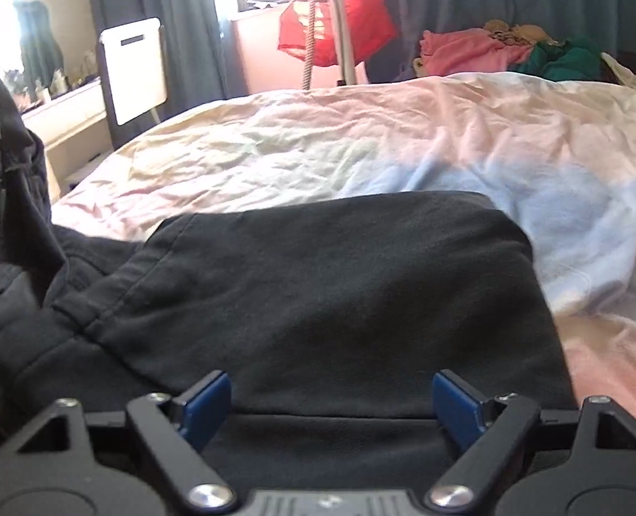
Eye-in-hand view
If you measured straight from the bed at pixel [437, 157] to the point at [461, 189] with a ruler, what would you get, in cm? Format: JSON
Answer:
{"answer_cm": 8.7}
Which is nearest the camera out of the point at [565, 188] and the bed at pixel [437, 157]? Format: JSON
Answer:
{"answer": "point at [565, 188]"}
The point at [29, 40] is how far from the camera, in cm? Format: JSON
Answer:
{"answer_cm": 142.2}
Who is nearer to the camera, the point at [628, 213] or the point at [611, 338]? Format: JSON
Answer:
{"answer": "point at [611, 338]"}
